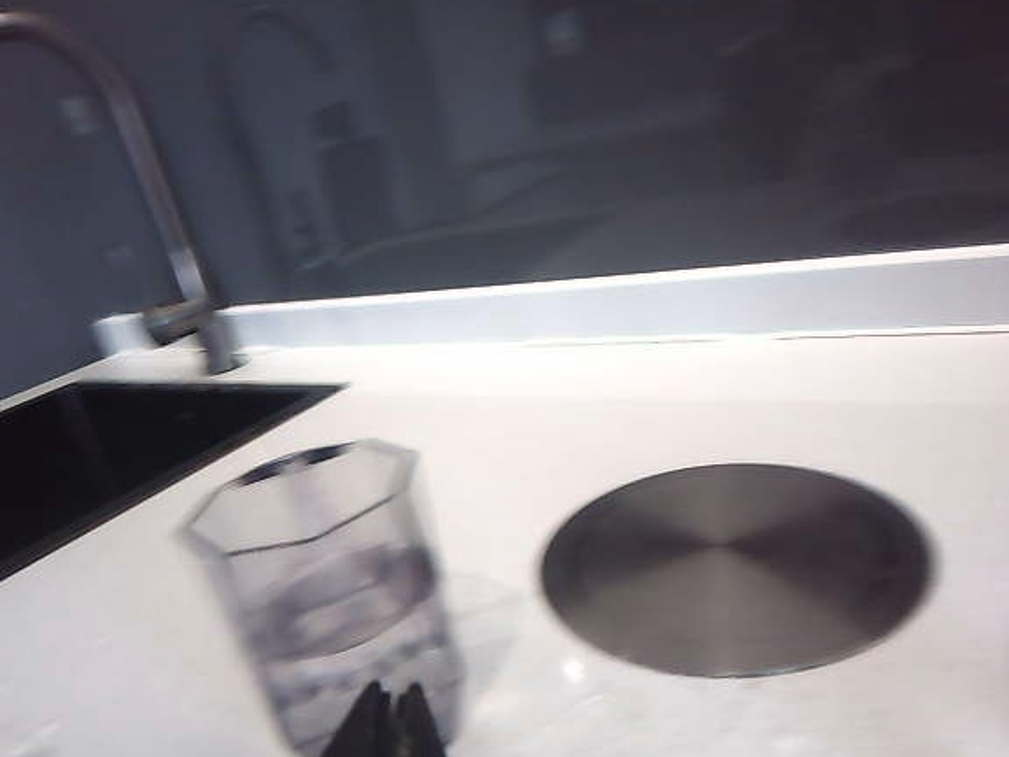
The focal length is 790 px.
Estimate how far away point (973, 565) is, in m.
0.324
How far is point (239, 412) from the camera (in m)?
0.769
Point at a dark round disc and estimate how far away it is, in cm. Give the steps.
Pixel: (740, 568)
Edge pixels: (542, 570), (929, 570)
Span in the image = 929 - 542 = 387 px
Actual span: about 16.3 cm
Depth = focal length * actual span / span in the image = 790 * 16.3 / 387 = 33.3 cm
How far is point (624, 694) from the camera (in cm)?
29.6
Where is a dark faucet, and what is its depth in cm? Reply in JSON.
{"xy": [191, 314], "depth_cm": 89.5}
